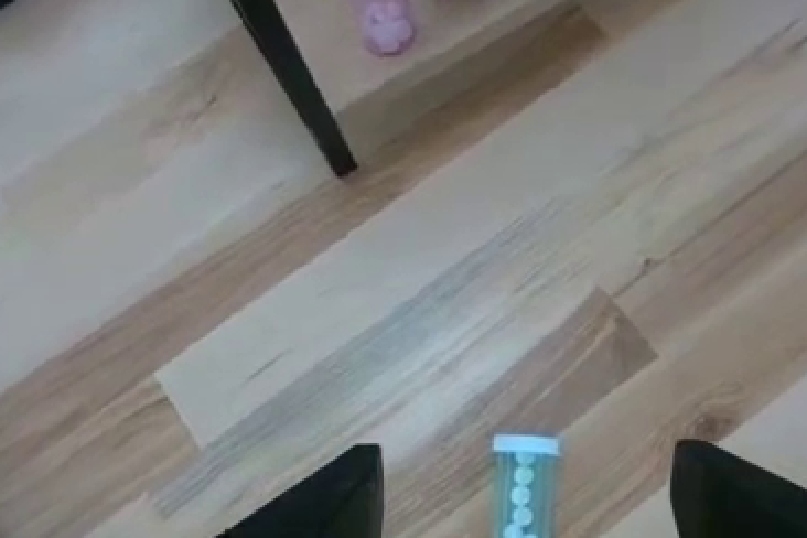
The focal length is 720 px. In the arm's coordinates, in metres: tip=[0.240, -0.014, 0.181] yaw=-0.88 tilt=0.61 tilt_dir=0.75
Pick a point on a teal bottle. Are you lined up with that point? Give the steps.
Teal bottle: pixel (519, 514)
Where the gripper would land if it went straight down: (508, 514)
Gap right in the image ≈ 0.005 m
Gap up in the image ≈ 0.000 m
Image right, in the arm's axes = (cos(yaw), sin(yaw)) = (cos(-0.88), sin(-0.88)) = (0.637, -0.771)
Image up, in the arm's axes = (-sin(yaw), cos(yaw)) = (0.771, 0.637)
Move = gap right × image right + gap up × image up = 0.005 × (0.637, -0.771) + 0.000 × (0.771, 0.637) = (0.003, -0.004) m
Target = tip + move = (0.240, -0.014) + (0.003, -0.004) = (0.243, -0.018) m
Length of the move = √(0.003² + (-0.004)²) = 0.005 m
Lined up (within 0.02 m)? 0.005 < 0.02, so yes
